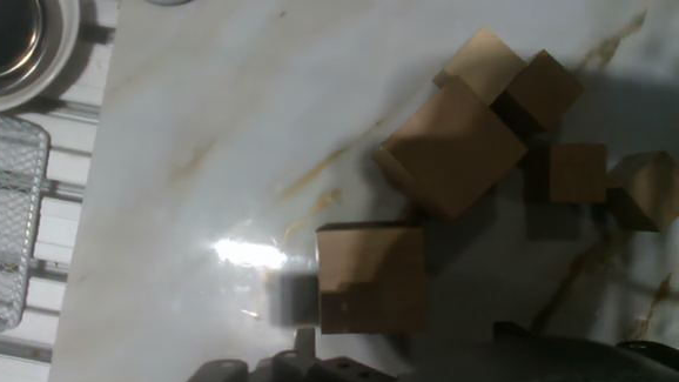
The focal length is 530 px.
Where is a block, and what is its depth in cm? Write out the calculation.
Location: (371, 272)
Opposite edges: (318, 278), (425, 278)
Size in the image = 425 - 318 = 107 px
True size: about 4.8 cm
Depth = focal length * true size / size in the image = 530 * 4.8 / 107 = 23.8 cm
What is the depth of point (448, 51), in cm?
29.2
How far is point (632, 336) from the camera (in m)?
0.286
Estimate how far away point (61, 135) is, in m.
0.291
